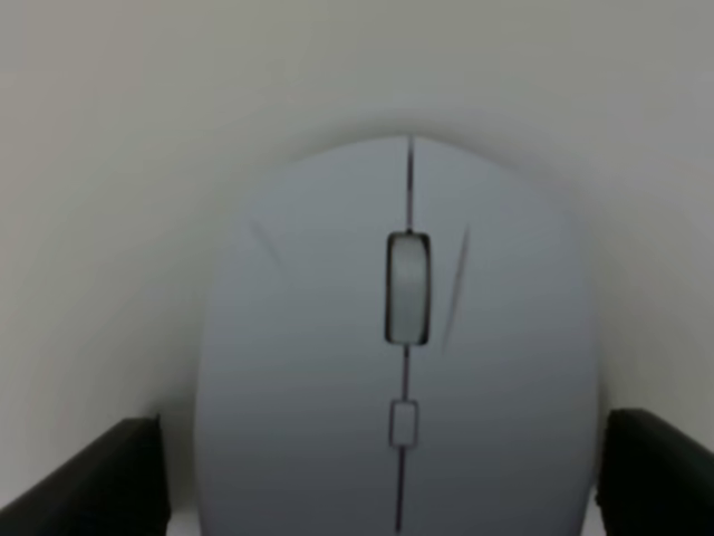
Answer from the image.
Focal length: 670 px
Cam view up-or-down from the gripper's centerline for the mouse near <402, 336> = up
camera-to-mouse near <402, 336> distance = 4 in
